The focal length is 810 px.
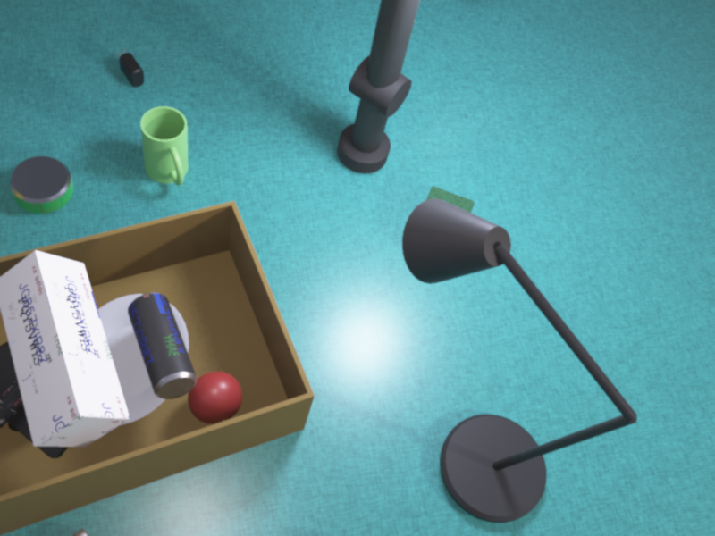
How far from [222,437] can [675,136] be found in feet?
3.277

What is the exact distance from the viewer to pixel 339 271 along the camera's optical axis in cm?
122.1

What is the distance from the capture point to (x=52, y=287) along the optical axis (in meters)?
0.934

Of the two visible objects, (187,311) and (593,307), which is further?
(593,307)

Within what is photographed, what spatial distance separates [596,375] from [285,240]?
0.567 m

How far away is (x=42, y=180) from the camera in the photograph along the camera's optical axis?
1.176m

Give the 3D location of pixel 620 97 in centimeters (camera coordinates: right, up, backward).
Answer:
(48.8, 31.6, -151.0)

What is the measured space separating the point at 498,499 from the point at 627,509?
0.189m

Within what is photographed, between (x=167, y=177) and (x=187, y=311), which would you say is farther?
(x=167, y=177)

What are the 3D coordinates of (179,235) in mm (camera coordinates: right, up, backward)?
(-245, 45, -1118)

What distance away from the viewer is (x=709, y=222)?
54.71 inches

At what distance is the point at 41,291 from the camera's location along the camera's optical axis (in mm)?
925

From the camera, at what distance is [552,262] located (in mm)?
1294

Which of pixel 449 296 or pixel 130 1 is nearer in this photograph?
pixel 449 296

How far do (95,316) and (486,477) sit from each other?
1.775 ft

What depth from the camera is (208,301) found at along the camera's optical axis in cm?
115.7

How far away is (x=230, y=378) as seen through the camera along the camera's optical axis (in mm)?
1041
